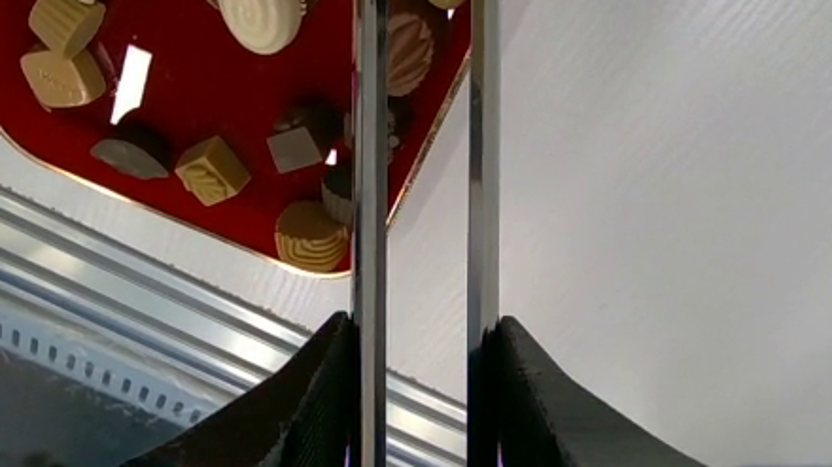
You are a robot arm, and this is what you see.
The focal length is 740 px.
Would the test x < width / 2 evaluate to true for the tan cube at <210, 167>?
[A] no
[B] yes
[B]

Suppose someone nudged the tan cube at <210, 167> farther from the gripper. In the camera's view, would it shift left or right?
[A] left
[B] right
[A]

